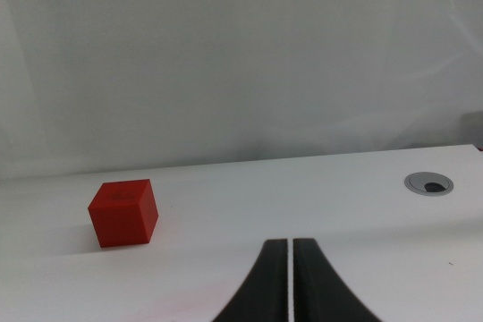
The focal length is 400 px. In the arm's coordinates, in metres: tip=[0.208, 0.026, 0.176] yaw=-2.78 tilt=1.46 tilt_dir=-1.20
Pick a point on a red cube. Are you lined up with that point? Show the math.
Red cube: pixel (123, 213)
Going straight down, the gripper lands: below the image
Offset right in the image ≈ -0.164 m
Offset up in the image ≈ 0.247 m
Image right, in the arm's axes = (cos(yaw), sin(yaw)) = (cos(-2.78), sin(-2.78)) = (-0.935, -0.354)
Image up, in the arm's axes = (-sin(yaw), cos(yaw)) = (0.354, -0.935)
Move = offset right × image right + offset up × image up = -0.164 × (-0.935, -0.354) + 0.247 × (0.354, -0.935) = (0.241, -0.173) m
Goal = tip + move = (0.208, 0.026) + (0.241, -0.173) = (0.449, -0.147) m
Distance to move = √(0.241² + (-0.173)²) = 0.297 m
Lined up (within 0.02 m)? 0.297 ≥ 0.02, so no
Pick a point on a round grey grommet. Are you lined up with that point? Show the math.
Round grey grommet: pixel (430, 184)
Going straight down, the gripper lands: below the image
Offset right in the image ≈ 0.177 m
Offset up in the image ≈ 0.340 m
Image right, in the arm's axes = (cos(yaw), sin(yaw)) = (cos(-2.78), sin(-2.78)) = (-0.935, -0.354)
Image up, in the arm's axes = (-sin(yaw), cos(yaw)) = (0.354, -0.935)
Move = offset right × image right + offset up × image up = 0.177 × (-0.935, -0.354) + 0.340 × (0.354, -0.935) = (-0.045, -0.381) m
Goal = tip + move = (0.208, 0.026) + (-0.045, -0.381) = (0.163, -0.355) m
Distance to move = √((-0.045)² + (-0.381)²) = 0.384 m
Lined up (within 0.02 m)? 0.384 ≥ 0.02, so no
